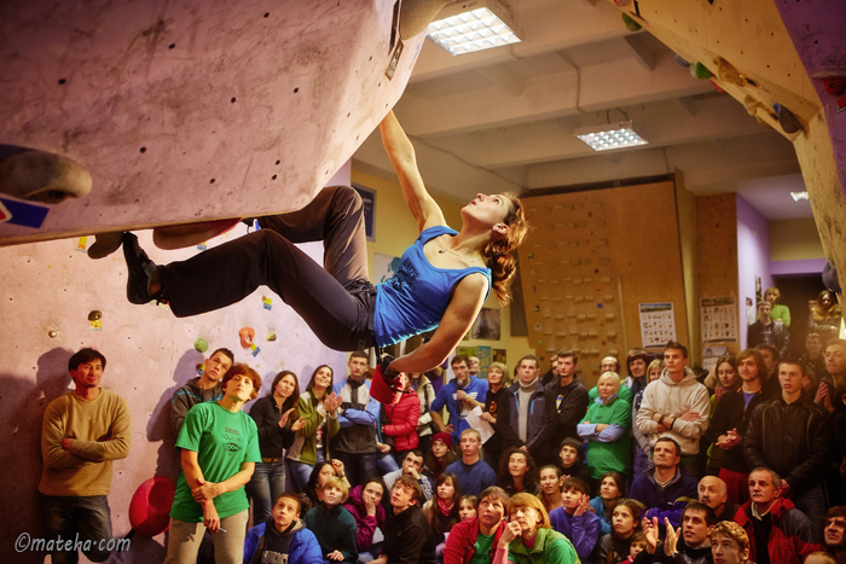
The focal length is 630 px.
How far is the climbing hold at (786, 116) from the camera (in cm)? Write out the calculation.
Opposite edges: (774, 103), (796, 132)
Real span ≈ 14.8 cm
Span in the image = sqrt((796 - 774)^2 + (132 - 103)^2) = 36 px
Distance = focal length * real span / span in the image = 630 * 14.8 / 36 = 259.0 cm
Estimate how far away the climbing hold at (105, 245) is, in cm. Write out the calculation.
Opposite edges: (88, 256), (123, 232)
Real span ≈ 12.3 cm
Span in the image = sqrt((123 - 88)^2 + (256 - 232)^2) = 42 px
Distance = focal length * real span / span in the image = 630 * 12.3 / 42 = 184.5 cm
